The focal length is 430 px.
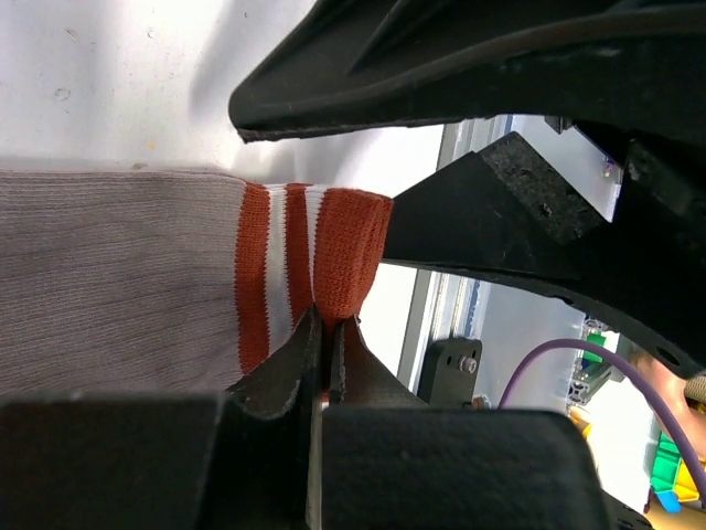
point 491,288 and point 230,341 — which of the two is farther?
point 491,288

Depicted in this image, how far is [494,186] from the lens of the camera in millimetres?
154

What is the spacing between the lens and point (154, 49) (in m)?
0.120

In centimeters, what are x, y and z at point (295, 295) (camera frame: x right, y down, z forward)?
(-1.9, 0.9, 14.4)

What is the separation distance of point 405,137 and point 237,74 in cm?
10.3

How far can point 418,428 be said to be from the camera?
1.27 inches

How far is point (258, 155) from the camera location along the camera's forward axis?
153 mm

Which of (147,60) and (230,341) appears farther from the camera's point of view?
(230,341)

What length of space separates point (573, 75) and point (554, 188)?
0.091 m

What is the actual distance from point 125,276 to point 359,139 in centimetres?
11.4

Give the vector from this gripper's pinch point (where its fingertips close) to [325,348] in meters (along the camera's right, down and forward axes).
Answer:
(0.000, 0.002, -0.044)

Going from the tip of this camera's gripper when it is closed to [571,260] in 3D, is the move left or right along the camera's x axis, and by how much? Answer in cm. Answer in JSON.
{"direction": "right", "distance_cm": 7.5}

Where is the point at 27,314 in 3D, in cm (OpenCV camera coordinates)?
(-8.2, 1.2, 10.7)

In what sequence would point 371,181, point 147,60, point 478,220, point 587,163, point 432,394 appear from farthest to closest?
point 587,163, point 432,394, point 371,181, point 478,220, point 147,60

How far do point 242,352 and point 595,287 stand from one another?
12.0 cm

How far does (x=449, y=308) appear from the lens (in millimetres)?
290

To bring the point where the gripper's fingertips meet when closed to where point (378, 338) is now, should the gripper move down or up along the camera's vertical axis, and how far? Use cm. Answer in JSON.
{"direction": "down", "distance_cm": 2.1}

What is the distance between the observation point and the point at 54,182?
0.106m

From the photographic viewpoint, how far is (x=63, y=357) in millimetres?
116

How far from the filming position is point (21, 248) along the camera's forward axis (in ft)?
0.341

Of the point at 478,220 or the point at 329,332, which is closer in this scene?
the point at 329,332

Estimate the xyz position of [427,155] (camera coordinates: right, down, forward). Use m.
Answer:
(0.042, -0.062, 0.239)

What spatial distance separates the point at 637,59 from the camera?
0.057 m

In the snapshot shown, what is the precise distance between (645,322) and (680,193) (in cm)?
3.9

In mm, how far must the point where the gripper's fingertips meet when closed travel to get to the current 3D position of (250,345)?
33

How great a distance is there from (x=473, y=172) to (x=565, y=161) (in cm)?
33.5

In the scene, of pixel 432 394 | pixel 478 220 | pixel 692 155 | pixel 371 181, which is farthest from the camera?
pixel 432 394
